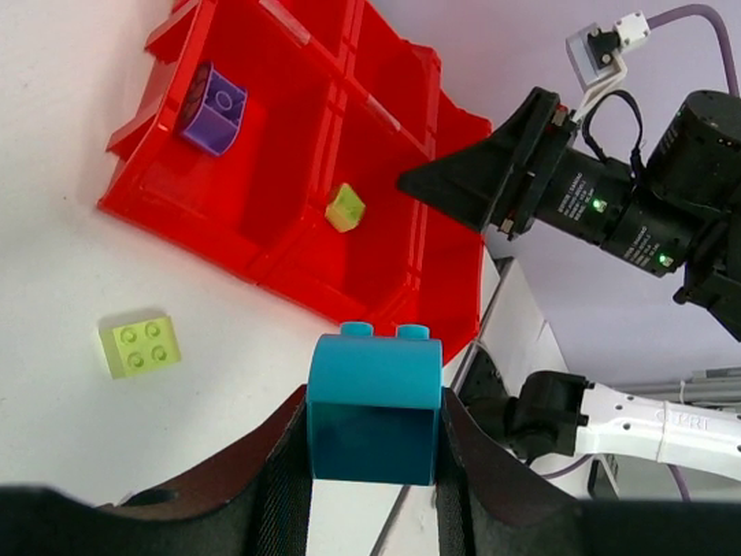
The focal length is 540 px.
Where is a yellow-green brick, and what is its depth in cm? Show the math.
Location: (143, 347)
Edge pixels: (105, 356), (176, 338)
Apparent size = √((176 - 105)² + (356 - 338)²) = 73 px
True size ≈ 4.4 cm
Depth = focal length · true size / apparent size = 540 · 4.4 / 73 = 32.5 cm
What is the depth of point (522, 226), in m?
0.375
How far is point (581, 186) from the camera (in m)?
0.361
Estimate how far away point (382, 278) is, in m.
0.483
